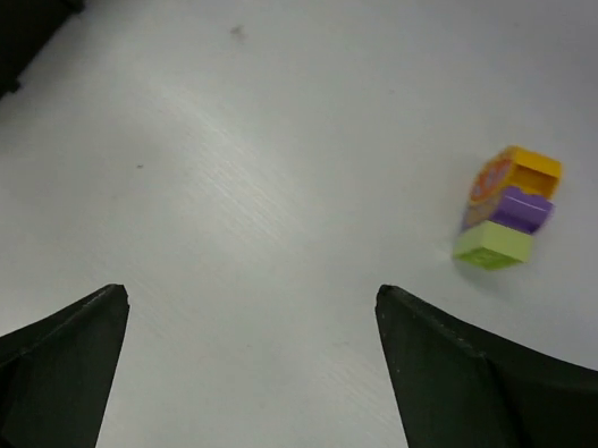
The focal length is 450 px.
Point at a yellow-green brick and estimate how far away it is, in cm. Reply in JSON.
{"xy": [491, 245], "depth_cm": 29.2}
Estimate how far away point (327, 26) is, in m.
0.386
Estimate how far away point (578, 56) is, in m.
0.375
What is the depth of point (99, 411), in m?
0.126
